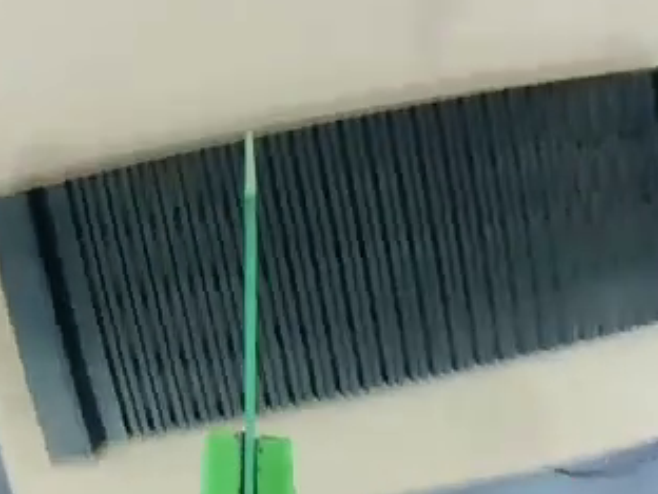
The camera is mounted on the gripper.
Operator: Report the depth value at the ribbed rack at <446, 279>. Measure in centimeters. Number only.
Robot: 49.0
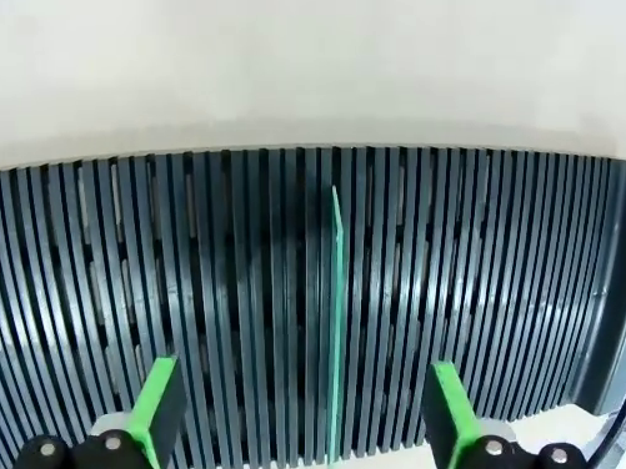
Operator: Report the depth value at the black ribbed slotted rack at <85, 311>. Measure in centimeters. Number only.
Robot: 18.5
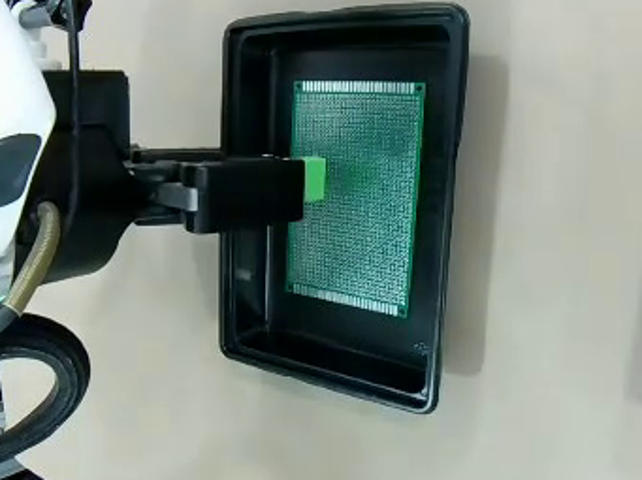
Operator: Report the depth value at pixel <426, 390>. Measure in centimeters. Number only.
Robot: 31.1
